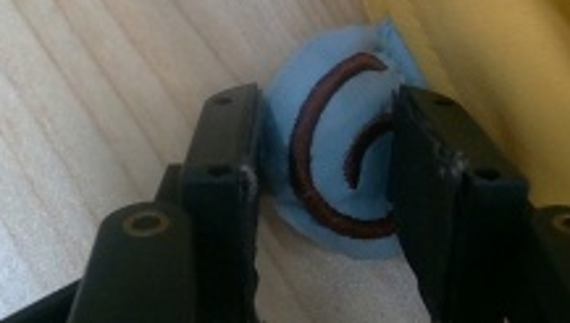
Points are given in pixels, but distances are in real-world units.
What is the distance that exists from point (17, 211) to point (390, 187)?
6.7 cm

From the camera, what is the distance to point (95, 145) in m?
0.107

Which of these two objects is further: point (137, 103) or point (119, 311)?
point (137, 103)

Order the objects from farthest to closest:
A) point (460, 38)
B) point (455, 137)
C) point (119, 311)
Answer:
point (460, 38) > point (455, 137) > point (119, 311)

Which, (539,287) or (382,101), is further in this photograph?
(382,101)

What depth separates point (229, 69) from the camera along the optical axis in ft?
0.372

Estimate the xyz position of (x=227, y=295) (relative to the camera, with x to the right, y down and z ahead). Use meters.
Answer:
(-0.008, 0.018, 0.078)

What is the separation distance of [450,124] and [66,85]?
70 mm

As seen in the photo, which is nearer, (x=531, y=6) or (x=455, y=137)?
(x=455, y=137)

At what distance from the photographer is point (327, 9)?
11.9 cm

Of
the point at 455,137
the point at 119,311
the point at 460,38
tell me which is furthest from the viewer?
the point at 460,38

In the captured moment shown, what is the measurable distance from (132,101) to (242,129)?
3.6cm

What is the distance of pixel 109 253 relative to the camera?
0.065 meters

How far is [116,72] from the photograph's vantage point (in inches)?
4.25

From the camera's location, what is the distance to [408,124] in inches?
3.51

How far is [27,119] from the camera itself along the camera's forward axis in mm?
104

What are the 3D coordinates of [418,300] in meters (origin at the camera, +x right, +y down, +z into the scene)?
(0.028, 0.029, 0.123)

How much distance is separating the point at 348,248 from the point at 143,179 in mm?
41

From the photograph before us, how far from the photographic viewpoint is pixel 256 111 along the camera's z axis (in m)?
0.091

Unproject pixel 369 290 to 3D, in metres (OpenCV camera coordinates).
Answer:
(0.017, 0.026, 0.120)

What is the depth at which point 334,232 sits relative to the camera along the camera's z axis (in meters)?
0.099

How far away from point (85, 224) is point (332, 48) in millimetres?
56

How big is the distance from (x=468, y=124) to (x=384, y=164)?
0.060 feet
